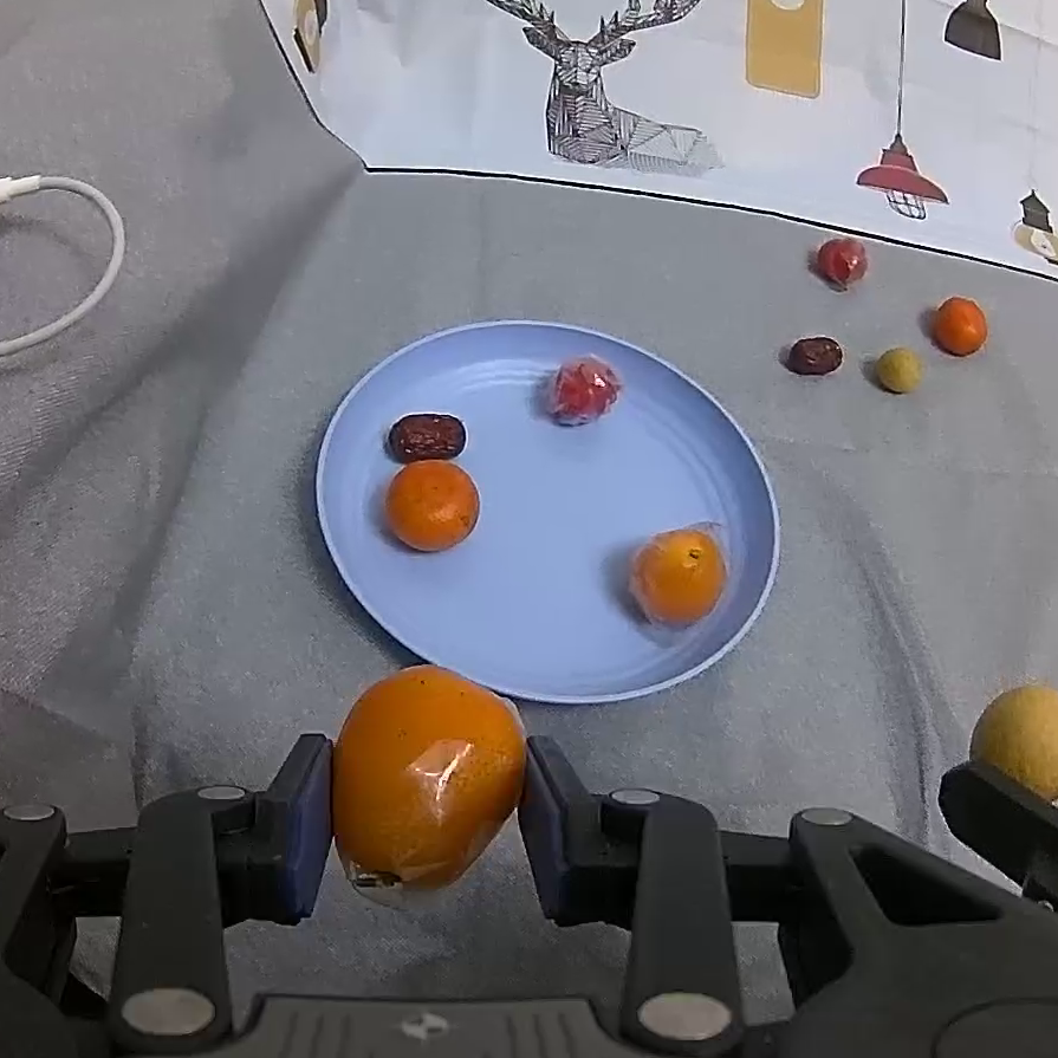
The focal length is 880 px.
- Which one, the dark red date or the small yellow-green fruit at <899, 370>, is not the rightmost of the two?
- the dark red date
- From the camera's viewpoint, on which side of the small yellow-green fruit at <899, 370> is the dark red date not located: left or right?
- right
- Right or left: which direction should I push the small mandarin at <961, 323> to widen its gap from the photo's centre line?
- right
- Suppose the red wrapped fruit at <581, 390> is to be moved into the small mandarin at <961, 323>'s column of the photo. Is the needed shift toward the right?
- yes
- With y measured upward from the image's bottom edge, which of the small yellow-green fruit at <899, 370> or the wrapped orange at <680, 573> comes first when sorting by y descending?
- the small yellow-green fruit
